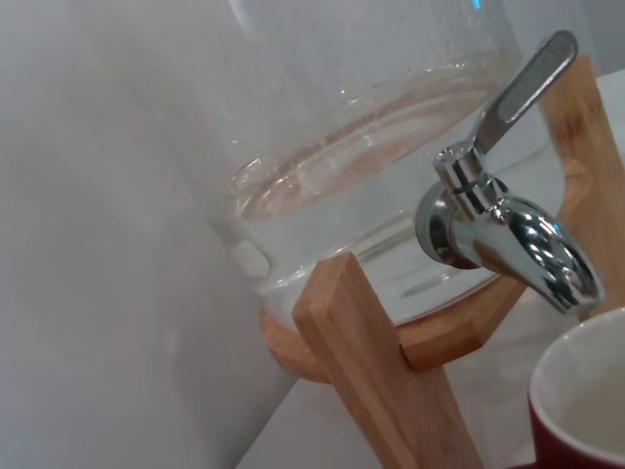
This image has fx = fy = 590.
> How long would a straight line from the surface at (316,210) to the surface at (591,96) be? Reply in plain English.
In the real scene, the surface at (316,210) and the surface at (591,96) are separated by 5.8 in, point to point.
> Please determine how far apart the surface at (173,406) and the surface at (104,203) are. Reply in plain English.
Taking depth into account, the surface at (173,406) and the surface at (104,203) are 4.9 in apart.
> Say which is more distant from the camera: the surface at (173,406) or the surface at (20,433). Reply in plain English.
In this photo, of the surface at (173,406) and the surface at (20,433), the more distant one is the surface at (173,406).
> what is distance between the surface at (221,452) and the surface at (20,433)
Reply in plain English.
Between the surface at (221,452) and the surface at (20,433), the distance is 5.0 in.
> What's the depth of the surface at (104,203) in this frame? Reply in plain English.
In this image, the depth of the surface at (104,203) is roughly 13.2 in.
> Let me know the depth of the surface at (591,96). Reply in plain English.
Seen from the camera, the surface at (591,96) lies at a depth of 10.6 in.
> Now determine: the surface at (316,210) or the surface at (279,170), which is farther from the camera? Reply in plain English.
Given the surface at (316,210) and the surface at (279,170), the farther one from the lens is the surface at (279,170).
